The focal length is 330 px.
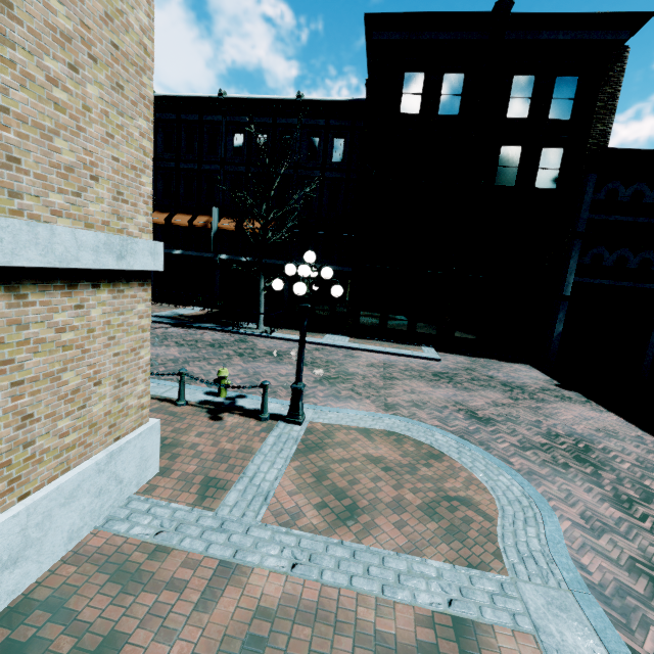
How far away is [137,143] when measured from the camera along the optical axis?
4031mm

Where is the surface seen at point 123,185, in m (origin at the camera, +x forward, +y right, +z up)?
(3.90, -2.43, 1.69)

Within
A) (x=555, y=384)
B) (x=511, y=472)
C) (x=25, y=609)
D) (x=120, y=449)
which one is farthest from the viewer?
(x=555, y=384)

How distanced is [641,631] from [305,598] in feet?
12.0

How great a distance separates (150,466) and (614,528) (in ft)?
23.7

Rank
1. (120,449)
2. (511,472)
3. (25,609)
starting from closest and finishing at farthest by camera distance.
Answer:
(25,609)
(120,449)
(511,472)

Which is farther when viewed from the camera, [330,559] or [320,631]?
[330,559]

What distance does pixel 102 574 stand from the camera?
11.3 ft

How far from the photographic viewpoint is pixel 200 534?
4.02 meters

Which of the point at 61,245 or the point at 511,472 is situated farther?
the point at 511,472

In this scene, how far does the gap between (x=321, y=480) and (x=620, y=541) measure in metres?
4.52

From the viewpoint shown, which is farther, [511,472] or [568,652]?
[511,472]

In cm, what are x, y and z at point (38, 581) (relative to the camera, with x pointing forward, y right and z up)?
(330, -292, -258)

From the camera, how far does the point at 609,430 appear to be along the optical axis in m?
8.92

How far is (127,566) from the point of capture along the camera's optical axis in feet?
11.7

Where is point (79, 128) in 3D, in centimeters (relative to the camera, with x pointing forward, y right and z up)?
(327, -248, 199)

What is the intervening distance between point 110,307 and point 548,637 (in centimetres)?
588

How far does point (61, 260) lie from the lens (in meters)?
3.16

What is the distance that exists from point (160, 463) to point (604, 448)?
31.9ft

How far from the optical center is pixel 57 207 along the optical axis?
10.4 ft

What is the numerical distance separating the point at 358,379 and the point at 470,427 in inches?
153

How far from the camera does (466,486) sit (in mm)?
5746

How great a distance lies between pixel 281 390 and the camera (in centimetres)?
935
